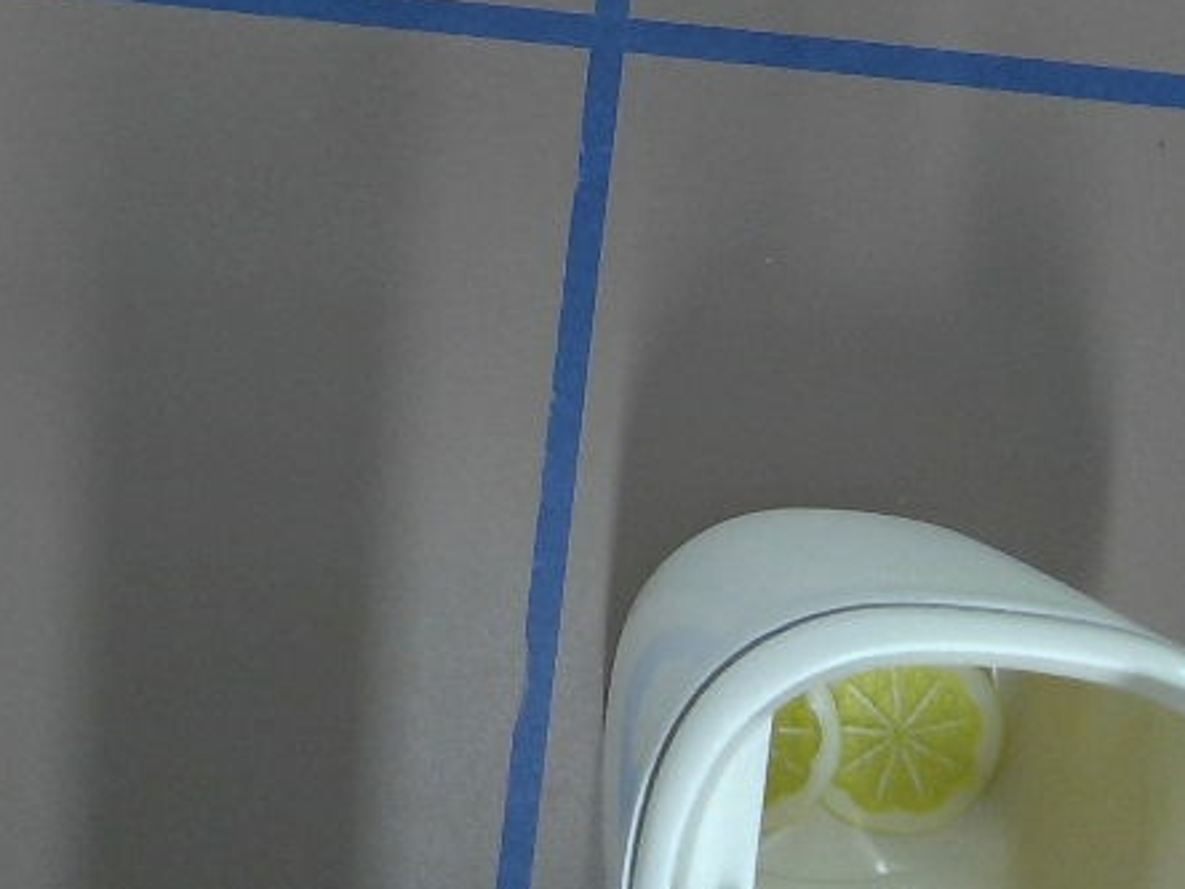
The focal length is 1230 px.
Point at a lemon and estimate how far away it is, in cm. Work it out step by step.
Pixel: (919, 727)
Endpoints: (842, 750), (996, 750)
Size in pixels = 996 - 842 = 154 px
Real size ≈ 4.6 cm
Distance from the camera = focal length · real size / size in pixels = 1230 · 4.6 / 154 = 36.7 cm
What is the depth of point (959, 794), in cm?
36.1
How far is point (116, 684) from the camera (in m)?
0.376
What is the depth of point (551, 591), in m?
0.372
